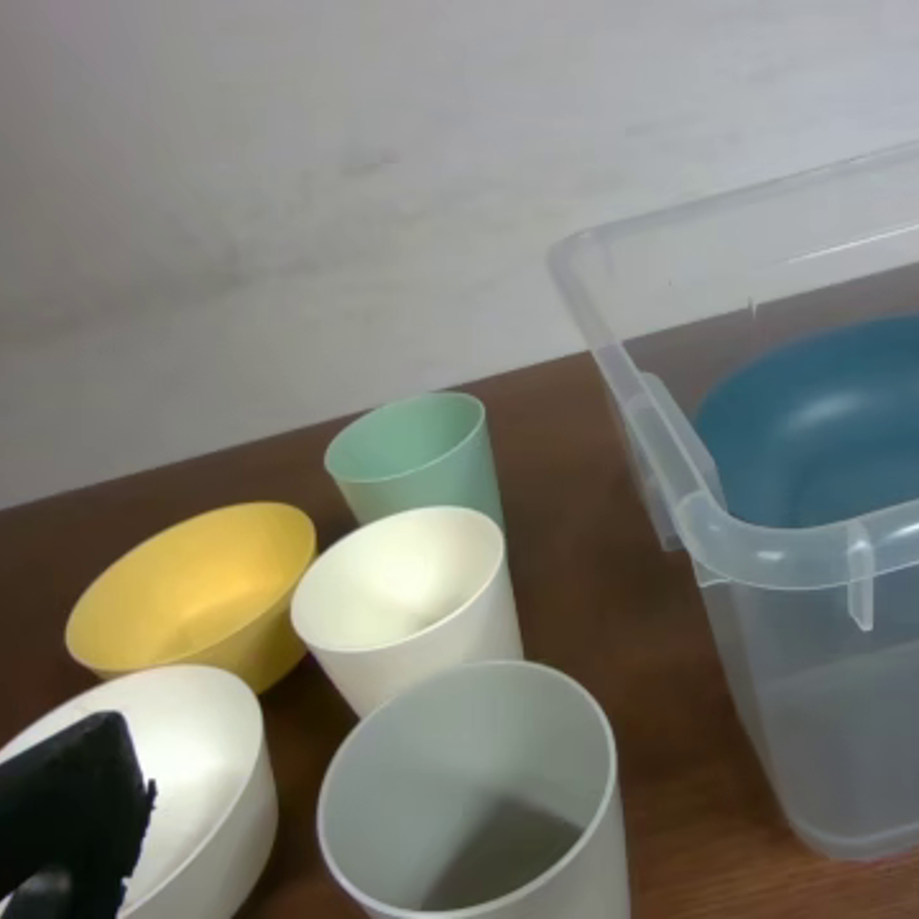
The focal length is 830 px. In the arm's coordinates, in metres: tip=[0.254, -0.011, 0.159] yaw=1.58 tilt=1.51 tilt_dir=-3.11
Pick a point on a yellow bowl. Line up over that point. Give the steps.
Yellow bowl: at (182, 603)
Where the gripper would land: below the picture
Gap right in the picture ≈ -0.232 m
Gap up in the picture ≈ 0.270 m
Picture right, in the arm's axes = (cos(yaw), sin(yaw)) = (cos(1.58), sin(1.58)) = (-0.009, 1.000)
Picture up, in the arm's axes = (-sin(yaw), cos(yaw)) = (-1.000, -0.009)
Move = gap right · picture right + gap up · picture up = -0.232 · (-0.009, 1.000) + 0.270 · (-1.000, -0.009) = (-0.268, -0.234) m
Target = tip + move = (0.254, -0.011) + (-0.268, -0.234) = (-0.014, -0.245) m
Length of the move = √((-0.268)² + (-0.234)²) = 0.356 m
Lined up before the move (within 0.02 m)? 0.356 ≥ 0.02, so no
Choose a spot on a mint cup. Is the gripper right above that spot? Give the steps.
Mint cup: at (404, 445)
Where the gripper would land: below the picture
Gap right in the picture ≈ -0.094 m
Gap up in the picture ≈ 0.286 m
Picture right, in the arm's axes = (cos(yaw), sin(yaw)) = (cos(1.58), sin(1.58)) = (-0.009, 1.000)
Picture up, in the arm's axes = (-sin(yaw), cos(yaw)) = (-1.000, -0.009)
Move = gap right · picture right + gap up · picture up = -0.094 · (-0.009, 1.000) + 0.286 · (-1.000, -0.009) = (-0.285, -0.097) m
Target = tip + move = (0.254, -0.011) + (-0.285, -0.097) = (-0.031, -0.108) m
Length of the move = √((-0.285)² + (-0.097)²) = 0.301 m
Lined up (within 0.02 m)? 0.301 ≥ 0.02, so no
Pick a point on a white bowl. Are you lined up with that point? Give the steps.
White bowl: at (190, 705)
Where the gripper would land: below the picture
Gap right in the picture ≈ -0.176 m
Gap up in the picture ≈ 0.170 m
Picture right, in the arm's axes = (cos(yaw), sin(yaw)) = (cos(1.58), sin(1.58)) = (-0.009, 1.000)
Picture up, in the arm's axes = (-sin(yaw), cos(yaw)) = (-1.000, -0.009)
Move = gap right · picture right + gap up · picture up = -0.176 · (-0.009, 1.000) + 0.170 · (-1.000, -0.009) = (-0.168, -0.178) m
Target = tip + move = (0.254, -0.011) + (-0.168, -0.178) = (0.086, -0.189) m
Length of the move = √((-0.168)² + (-0.178)²) = 0.245 m
Lined up (within 0.02 m)? 0.245 ≥ 0.02, so no
